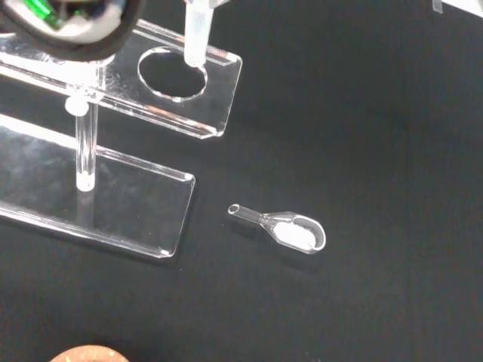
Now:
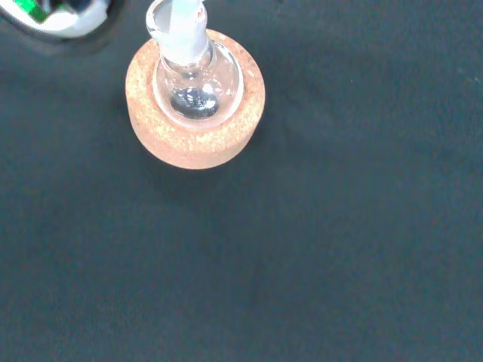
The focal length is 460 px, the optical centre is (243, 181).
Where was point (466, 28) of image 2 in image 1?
[312, 317]
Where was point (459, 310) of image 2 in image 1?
out of view
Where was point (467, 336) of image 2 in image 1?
out of view
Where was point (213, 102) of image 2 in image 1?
out of view
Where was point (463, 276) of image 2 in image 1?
out of view
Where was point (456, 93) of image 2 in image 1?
out of view
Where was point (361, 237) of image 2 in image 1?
out of view
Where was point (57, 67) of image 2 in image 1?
out of view
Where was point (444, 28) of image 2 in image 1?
[295, 318]
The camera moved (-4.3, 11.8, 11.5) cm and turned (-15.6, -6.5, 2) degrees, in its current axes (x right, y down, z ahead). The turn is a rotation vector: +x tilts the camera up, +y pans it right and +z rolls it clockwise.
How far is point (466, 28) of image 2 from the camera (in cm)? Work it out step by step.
In image 1: (312, 317)
Lens distortion: small
Corrected for the turn = (312, 317) rotated by (15.6, 6.5, -2) degrees = (365, 186)
Disparity in y = 186 - 28 = 158 px
Pixels from centre = 186 - 181 = 5 px
Depth = (focal length · move down - pixels from centre · move ahead) / disparity = (460 · 11.8 - 5 · 11.5) / 158 = (5428 - 57.5) / 158 = 5370.5 / 158 = 34.0 cm
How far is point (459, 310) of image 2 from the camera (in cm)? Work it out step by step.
In image 1: out of view, so can't triangulate
Depth by eye ≈ 28.3 cm
